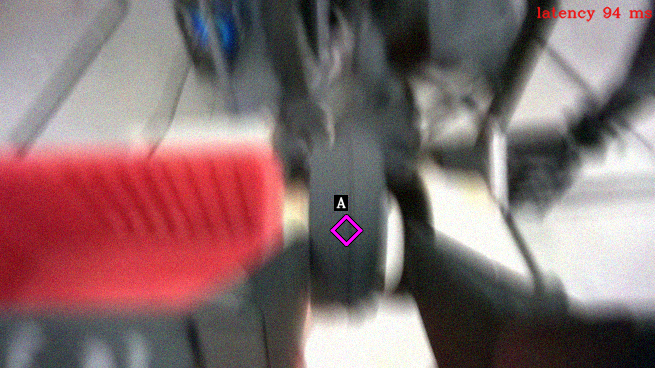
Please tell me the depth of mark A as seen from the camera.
10.5 centimetres
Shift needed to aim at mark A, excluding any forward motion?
left: 0.5 centimetres, up: 0.7 centimetres
